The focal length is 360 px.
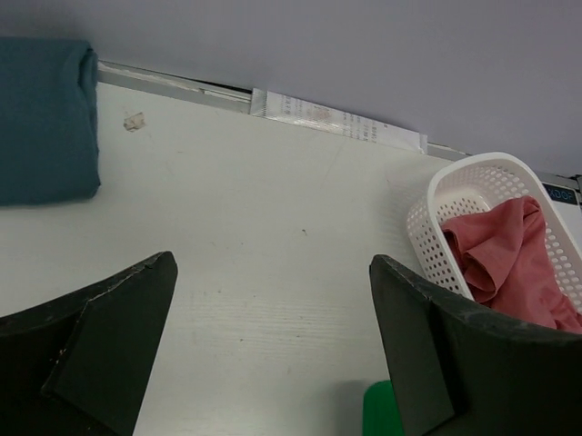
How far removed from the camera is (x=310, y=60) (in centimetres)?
49.6

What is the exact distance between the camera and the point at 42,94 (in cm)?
39.9

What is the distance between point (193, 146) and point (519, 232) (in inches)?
18.15

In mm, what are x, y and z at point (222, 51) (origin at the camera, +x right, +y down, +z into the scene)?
(-84, -232, 483)

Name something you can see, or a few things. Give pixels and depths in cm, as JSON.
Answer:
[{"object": "metal rail", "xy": [228, 92], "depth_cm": 54.3}, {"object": "white basket", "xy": [455, 195], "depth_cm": 60.3}]

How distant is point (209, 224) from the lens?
1.488 feet

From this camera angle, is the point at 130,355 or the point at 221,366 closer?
the point at 130,355

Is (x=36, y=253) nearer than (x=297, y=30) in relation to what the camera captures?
Yes

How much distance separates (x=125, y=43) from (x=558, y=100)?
64.2cm

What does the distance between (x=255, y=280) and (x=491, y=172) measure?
419mm

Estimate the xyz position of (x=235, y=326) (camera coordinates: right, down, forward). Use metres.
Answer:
(-0.057, 0.125, 0.425)

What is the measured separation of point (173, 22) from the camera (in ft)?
1.438

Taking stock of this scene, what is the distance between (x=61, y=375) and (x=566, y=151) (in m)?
0.840

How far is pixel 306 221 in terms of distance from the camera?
49.9 centimetres

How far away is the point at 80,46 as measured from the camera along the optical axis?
0.429 m

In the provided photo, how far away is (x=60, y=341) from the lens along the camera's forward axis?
0.076 metres

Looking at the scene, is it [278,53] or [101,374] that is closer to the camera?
[101,374]

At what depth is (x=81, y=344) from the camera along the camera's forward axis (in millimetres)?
84
